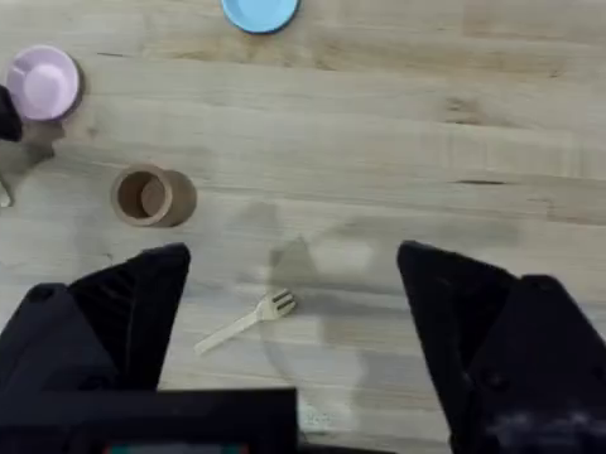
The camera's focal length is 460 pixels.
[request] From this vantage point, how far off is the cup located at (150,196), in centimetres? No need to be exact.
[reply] Somewhere near 45 cm.
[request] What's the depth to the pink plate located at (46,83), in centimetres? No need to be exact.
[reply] 47 cm from the camera.
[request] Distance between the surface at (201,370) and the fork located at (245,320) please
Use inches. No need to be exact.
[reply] ~3 in
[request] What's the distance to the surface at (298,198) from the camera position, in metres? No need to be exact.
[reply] Maybe 0.47 m.
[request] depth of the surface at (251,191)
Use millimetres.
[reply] Looks like 474 mm.
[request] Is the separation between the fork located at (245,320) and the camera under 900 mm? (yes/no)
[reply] yes
